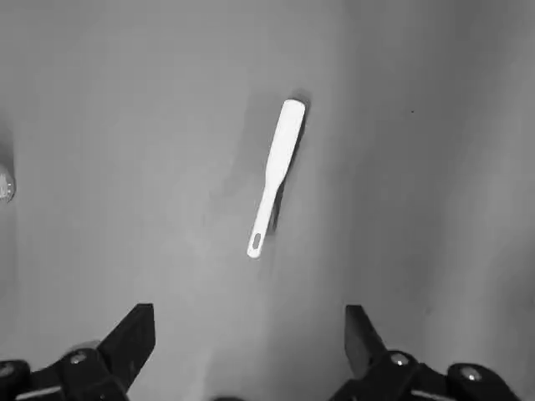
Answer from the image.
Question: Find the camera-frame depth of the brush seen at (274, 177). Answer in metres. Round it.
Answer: Approx. 0.57 m.

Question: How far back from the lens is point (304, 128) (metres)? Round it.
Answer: Approx. 0.60 m.

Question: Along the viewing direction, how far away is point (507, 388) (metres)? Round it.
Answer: Approx. 0.08 m.

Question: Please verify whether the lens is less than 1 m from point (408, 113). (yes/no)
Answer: Yes.

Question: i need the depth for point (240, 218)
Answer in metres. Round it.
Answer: Approx. 0.63 m.

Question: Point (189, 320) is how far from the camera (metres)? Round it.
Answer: Approx. 0.66 m.

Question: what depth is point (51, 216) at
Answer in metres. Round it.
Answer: Approx. 0.64 m.

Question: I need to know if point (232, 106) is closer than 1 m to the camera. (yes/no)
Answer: Yes.

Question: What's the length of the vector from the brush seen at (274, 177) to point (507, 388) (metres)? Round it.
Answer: Approx. 0.50 m.

